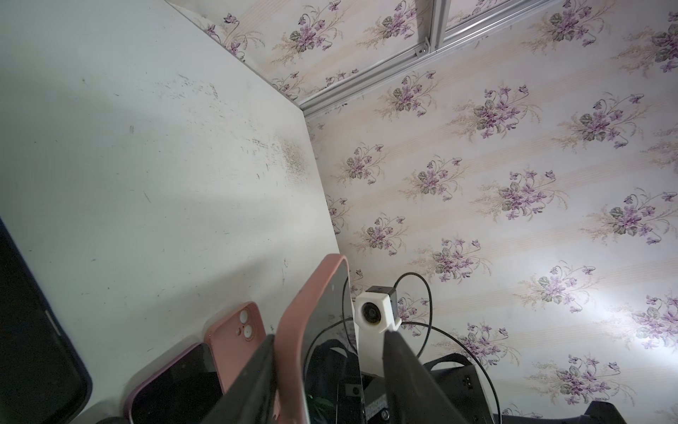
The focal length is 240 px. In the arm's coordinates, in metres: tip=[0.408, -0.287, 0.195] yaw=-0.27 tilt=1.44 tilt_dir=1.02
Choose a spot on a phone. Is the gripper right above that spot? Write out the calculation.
Phone: at (175, 398)
Spot straight below the gripper: (80, 390)
Offset right in the image ≈ 0.064 m
Offset up in the image ≈ 0.005 m (as if seen from straight overhead; perspective puts the point's pixel below the landing spot)
Image right, in the arm's axes = (cos(yaw), sin(yaw)) = (cos(-0.27), sin(-0.27)) = (0.964, -0.267)
Image up, in the arm's axes = (-sin(yaw), cos(yaw)) = (0.267, 0.964)
Move = offset right × image right + offset up × image up = 0.064 × (0.964, -0.267) + 0.005 × (0.267, 0.964) = (0.063, -0.012) m
Target = tip + move = (0.408, -0.287) + (0.063, -0.012) = (0.471, -0.299) m
Length of the move = √(0.063² + (-0.012)²) = 0.064 m
Lined up (within 0.02 m)? 0.064 ≥ 0.02, so no
